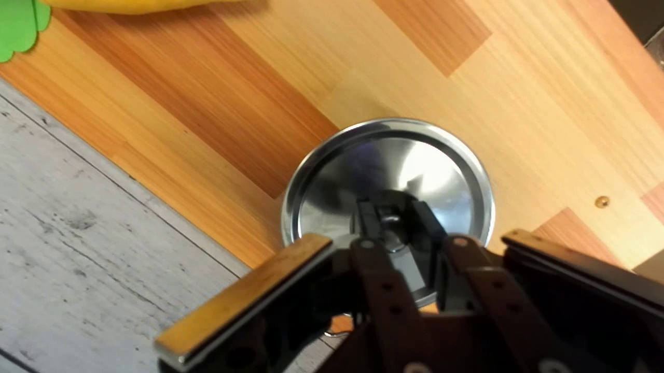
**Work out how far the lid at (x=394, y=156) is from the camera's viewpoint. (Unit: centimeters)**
17.3 cm

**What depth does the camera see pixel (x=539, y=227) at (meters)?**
0.238 m

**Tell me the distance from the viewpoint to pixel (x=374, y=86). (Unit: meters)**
0.212 m

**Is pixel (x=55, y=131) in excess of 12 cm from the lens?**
Yes

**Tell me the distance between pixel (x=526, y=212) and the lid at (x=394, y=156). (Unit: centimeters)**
11.4 cm

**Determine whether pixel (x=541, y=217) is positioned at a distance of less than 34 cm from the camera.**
Yes

